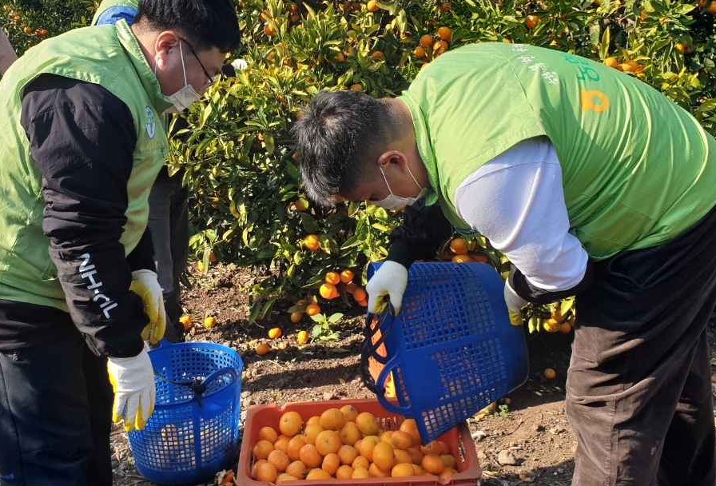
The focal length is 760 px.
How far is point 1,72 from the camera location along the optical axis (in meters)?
5.01

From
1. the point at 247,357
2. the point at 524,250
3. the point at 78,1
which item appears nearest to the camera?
the point at 524,250

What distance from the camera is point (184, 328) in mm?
4465

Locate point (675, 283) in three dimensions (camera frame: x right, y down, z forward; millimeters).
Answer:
(870, 110, 2108)

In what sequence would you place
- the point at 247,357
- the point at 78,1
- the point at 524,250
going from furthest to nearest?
1. the point at 78,1
2. the point at 247,357
3. the point at 524,250

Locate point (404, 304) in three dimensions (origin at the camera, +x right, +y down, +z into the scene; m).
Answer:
(0.16, 0.20, 2.56)

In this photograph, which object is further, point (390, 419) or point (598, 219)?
point (390, 419)

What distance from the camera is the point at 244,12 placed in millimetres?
4391

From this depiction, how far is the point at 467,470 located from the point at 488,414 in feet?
4.02

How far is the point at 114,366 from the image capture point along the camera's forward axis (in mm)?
2239

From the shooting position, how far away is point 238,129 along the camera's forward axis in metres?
3.81

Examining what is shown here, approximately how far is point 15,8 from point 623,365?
11.0 m

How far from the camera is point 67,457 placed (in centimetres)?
219

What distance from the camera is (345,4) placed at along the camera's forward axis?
4.52m

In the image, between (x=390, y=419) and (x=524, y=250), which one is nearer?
(x=524, y=250)

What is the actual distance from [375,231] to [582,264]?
1.83m

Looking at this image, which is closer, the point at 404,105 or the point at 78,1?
the point at 404,105

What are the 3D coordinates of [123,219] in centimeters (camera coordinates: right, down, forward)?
(-62, -6, 200)

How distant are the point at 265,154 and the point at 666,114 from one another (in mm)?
2177

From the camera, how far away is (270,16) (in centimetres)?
430

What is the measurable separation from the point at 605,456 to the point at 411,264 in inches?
33.9

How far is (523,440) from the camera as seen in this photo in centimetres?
342

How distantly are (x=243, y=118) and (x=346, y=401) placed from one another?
5.40 feet
